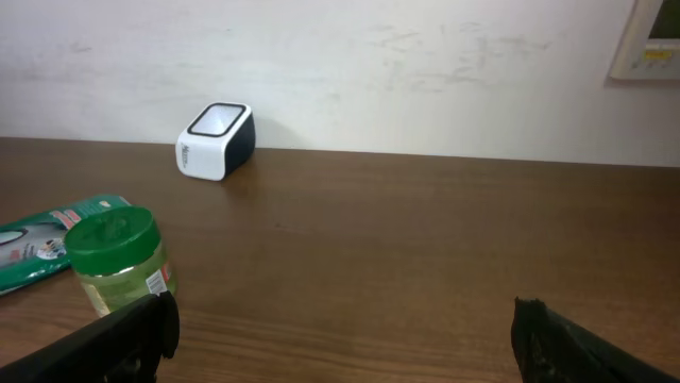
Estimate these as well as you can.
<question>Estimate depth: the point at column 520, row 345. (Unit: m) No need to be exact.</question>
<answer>Approximately 0.09 m</answer>
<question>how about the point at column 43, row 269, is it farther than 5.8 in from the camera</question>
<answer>Yes</answer>
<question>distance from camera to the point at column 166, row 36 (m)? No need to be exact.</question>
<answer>Approximately 0.58 m</answer>
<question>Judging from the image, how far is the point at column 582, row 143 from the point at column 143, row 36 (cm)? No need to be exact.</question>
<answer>Approximately 77 cm</answer>
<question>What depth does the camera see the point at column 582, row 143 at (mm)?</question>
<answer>Approximately 578 mm</answer>
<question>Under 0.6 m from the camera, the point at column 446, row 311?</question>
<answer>Yes</answer>
